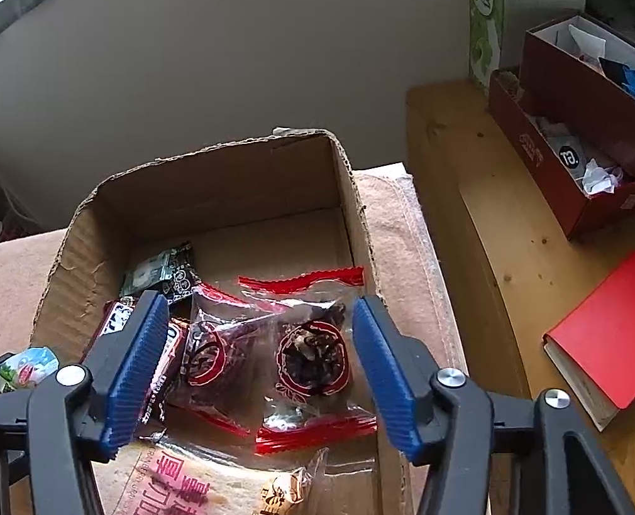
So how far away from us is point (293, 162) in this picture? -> Approximately 22.1 centimetres
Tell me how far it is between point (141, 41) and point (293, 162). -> Approximately 51.8 centimetres
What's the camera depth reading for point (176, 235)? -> Approximately 26.0 centimetres
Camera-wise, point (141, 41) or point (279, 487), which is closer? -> Point (279, 487)
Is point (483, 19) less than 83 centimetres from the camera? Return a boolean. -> True
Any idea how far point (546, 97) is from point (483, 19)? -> Approximately 18.6 centimetres
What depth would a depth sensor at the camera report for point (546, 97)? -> Approximately 48.0 centimetres
